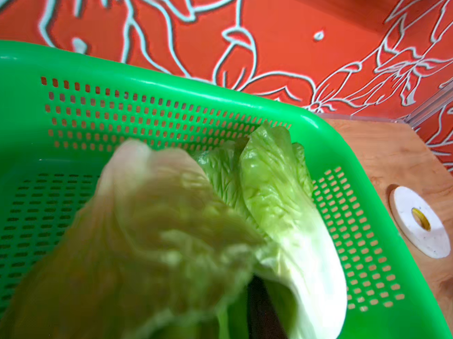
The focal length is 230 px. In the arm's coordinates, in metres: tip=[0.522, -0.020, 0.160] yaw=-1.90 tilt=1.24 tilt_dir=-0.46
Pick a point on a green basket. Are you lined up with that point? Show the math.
Green basket: pixel (14, 117)
Where the gripper would land, going straight down: (168, 329)
Offset right in the image ≈ -0.150 m
Offset up in the image ≈ 0.111 m
Image right, in the arm's axes = (cos(yaw), sin(yaw)) = (cos(-1.90), sin(-1.90)) = (-0.323, -0.946)
Image up, in the arm's axes = (-sin(yaw), cos(yaw)) = (0.946, -0.323)
Move = offset right * image right + offset up * image up = -0.150 * (-0.323, -0.946) + 0.111 * (0.946, -0.323) = (0.153, 0.106) m
New position = tip + move = (0.522, -0.020) + (0.153, 0.106) = (0.675, 0.086) m
Length of the move = sqrt(0.153^2 + 0.106^2) = 0.186 m
Lined up (within 0.02 m)? 0.186 >= 0.02, so no
